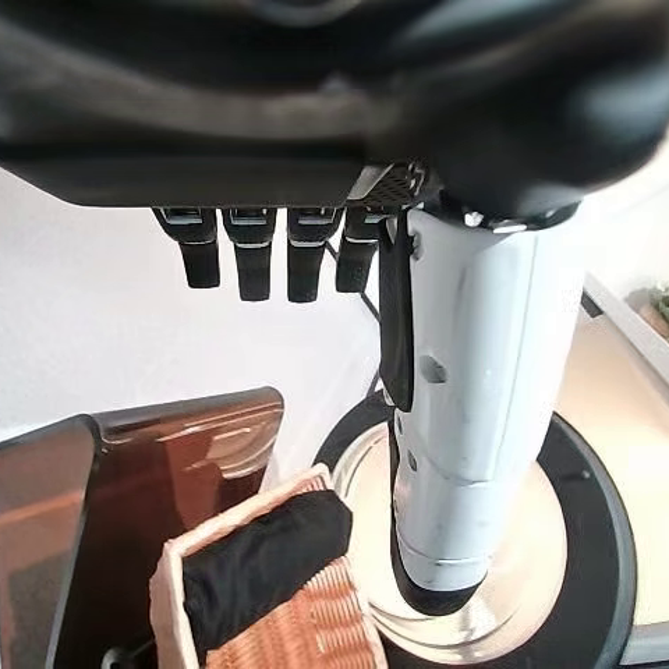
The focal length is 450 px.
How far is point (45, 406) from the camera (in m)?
0.63
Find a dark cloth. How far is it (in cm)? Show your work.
Position in the image: (248, 572)
Endpoints: (234, 531), (285, 599)
Apparent size = √((285 - 234)² + (599 - 531)²) = 85 px
Actual size ≈ 7.0 cm
Depth = focal length · actual size / apparent size = 450 · 7.0 / 85 = 37.1 cm
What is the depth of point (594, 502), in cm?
46.0
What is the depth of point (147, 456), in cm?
37.8
